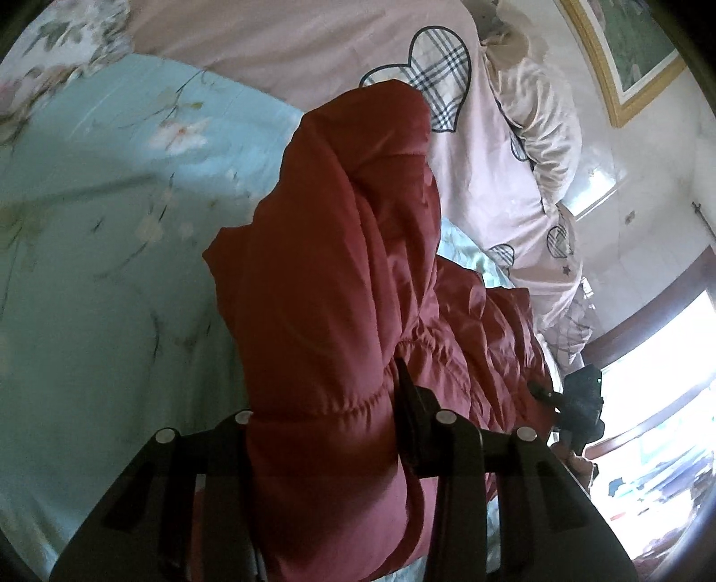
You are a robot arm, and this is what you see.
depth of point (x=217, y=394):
0.18 m
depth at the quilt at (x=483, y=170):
0.47 m
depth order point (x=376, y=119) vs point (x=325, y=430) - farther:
point (x=376, y=119)
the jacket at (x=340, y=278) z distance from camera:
0.09 m
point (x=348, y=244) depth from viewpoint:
0.09 m
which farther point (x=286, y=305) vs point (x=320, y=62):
point (x=320, y=62)
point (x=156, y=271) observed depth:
0.18 m
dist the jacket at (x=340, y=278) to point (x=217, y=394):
0.15 m
